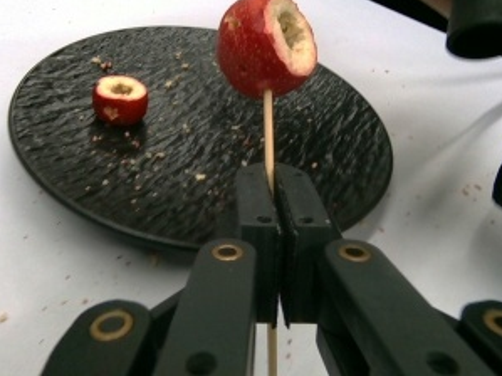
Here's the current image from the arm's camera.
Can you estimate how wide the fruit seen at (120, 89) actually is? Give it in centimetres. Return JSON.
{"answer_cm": 2.7}
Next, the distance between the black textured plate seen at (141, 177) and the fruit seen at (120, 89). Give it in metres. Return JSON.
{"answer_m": 0.060}
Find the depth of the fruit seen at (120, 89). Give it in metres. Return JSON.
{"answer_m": 0.201}
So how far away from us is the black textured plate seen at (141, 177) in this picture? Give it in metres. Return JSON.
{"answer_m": 0.171}
